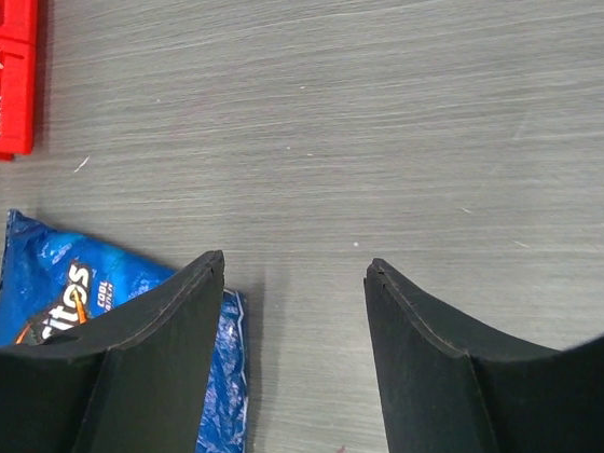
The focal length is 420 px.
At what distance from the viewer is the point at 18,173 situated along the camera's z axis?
0.476 meters

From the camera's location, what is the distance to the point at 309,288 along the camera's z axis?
0.376 m

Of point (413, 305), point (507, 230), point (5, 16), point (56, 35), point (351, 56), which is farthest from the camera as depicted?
point (56, 35)

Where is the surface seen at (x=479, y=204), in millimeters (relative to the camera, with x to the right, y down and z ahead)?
(143, -18, 340)

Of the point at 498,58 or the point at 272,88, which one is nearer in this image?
the point at 498,58

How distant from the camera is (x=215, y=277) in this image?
13.6 cm

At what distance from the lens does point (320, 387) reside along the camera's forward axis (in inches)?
14.54

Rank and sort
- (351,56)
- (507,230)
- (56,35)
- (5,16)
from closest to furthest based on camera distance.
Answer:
(507,230)
(351,56)
(5,16)
(56,35)

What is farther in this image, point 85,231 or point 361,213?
point 85,231

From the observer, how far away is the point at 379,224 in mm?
361

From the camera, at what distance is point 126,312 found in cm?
9.3

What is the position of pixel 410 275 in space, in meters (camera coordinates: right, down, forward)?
(0.090, 0.041, 0.353)

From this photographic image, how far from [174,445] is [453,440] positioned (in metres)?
0.062

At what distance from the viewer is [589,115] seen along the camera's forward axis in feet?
1.052

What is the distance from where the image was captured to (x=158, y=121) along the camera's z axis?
427 mm

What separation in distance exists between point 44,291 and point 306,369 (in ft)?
0.884

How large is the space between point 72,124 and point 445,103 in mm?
388

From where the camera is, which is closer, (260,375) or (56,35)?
(260,375)

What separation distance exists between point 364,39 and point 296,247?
0.196m

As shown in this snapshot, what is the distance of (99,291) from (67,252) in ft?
0.188

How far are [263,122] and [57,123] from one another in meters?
0.247

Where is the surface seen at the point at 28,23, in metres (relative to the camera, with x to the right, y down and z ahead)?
(-0.293, -0.218, 0.442)

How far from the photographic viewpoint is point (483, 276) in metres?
0.337
